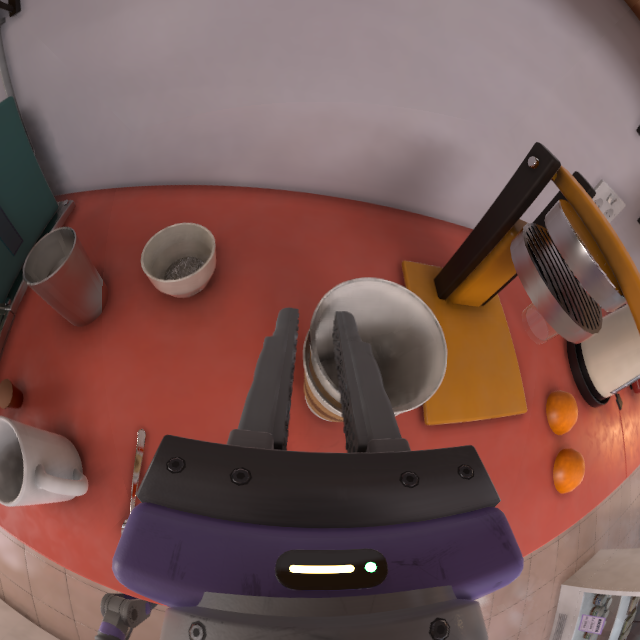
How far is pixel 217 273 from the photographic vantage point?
0.330 m

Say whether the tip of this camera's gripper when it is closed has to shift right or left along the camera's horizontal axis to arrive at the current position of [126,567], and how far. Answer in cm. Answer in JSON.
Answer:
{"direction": "left", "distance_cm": 3.1}

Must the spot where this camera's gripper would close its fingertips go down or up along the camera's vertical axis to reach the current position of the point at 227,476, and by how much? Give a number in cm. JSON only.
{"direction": "down", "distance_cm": 3.2}

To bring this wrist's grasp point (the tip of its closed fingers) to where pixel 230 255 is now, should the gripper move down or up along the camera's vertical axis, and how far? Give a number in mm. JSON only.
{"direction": "up", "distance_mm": 86}

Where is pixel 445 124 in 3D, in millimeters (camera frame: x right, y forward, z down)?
(184, 308, -287)

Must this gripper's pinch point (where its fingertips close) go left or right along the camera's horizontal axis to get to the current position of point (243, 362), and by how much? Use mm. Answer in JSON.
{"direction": "left", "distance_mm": 78}

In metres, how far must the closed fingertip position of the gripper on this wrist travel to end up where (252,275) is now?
0.196

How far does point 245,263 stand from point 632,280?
406mm

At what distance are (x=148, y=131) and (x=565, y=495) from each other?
2.861 feet

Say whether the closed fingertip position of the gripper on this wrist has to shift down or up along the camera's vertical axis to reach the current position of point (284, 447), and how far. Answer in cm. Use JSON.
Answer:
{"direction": "down", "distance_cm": 3.8}

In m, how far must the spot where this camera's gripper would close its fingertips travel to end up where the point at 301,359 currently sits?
0.137

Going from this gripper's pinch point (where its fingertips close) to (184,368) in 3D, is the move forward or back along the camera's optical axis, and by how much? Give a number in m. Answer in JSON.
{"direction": "forward", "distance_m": 0.100}

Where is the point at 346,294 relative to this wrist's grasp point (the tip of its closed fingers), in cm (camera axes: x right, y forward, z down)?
(2.0, 1.7, -1.8)

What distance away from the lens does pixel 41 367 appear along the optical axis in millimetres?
221

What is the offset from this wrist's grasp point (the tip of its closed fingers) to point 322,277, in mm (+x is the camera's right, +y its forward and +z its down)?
(6, 187, -56)

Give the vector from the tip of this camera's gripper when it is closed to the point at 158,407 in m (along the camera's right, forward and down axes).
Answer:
(-0.163, 0.075, 0.089)

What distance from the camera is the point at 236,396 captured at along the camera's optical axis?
0.266 meters

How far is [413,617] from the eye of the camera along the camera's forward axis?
0.76 inches

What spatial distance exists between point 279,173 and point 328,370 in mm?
327

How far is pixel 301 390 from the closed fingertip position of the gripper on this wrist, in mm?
135
